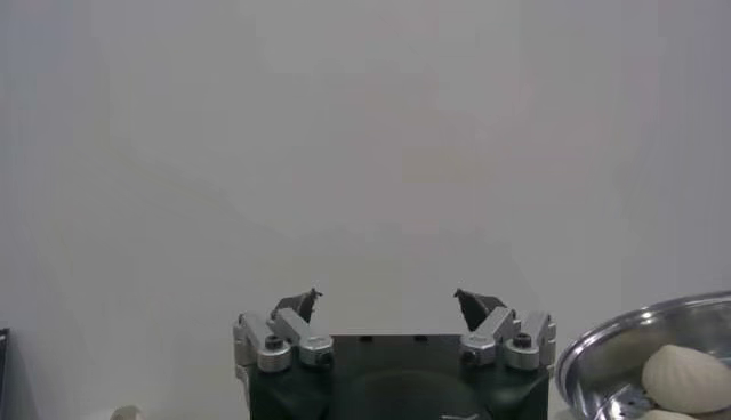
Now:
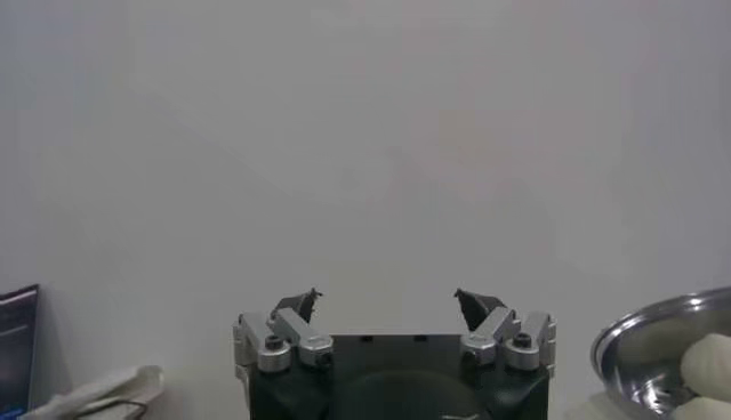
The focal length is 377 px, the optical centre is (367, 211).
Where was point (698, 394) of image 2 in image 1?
[657, 404]
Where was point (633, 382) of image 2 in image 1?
[597, 399]
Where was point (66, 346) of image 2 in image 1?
[38, 392]
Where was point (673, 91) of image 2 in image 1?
[623, 113]
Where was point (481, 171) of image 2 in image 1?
[449, 195]
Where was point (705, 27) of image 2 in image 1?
[645, 55]
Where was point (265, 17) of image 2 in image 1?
[234, 55]
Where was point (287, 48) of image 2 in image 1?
[256, 84]
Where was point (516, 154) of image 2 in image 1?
[482, 177]
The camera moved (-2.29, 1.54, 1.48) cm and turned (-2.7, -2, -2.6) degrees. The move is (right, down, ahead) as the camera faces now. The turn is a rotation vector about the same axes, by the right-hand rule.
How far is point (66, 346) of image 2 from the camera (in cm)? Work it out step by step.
Same point in image 1: (38, 392)
Lens distortion: small
Corrected for the turn = (38, 392) rotated by (2.7, 2, 2.6) degrees = (60, 352)
Disparity in x = 60 - 66 = -6 px, too small to triangulate
Estimated depth ≈ 69.7 cm
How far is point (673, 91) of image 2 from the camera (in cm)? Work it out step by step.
Same point in image 1: (623, 113)
Lens distortion: small
Corrected for the turn = (623, 113) rotated by (2.7, 2, 2.6) degrees = (651, 104)
Disparity in x = 651 - 673 = -22 px
Pixels from centre = 651 - 367 = 284 px
Depth = (focal length · move right - pixels from centre · move ahead) / disparity = (377 · (-2.29) - 284 · 1.48) / (-22) = (-863.33 - 420.32) / (-22) = -1283.65 / (-22) = 58.3 cm
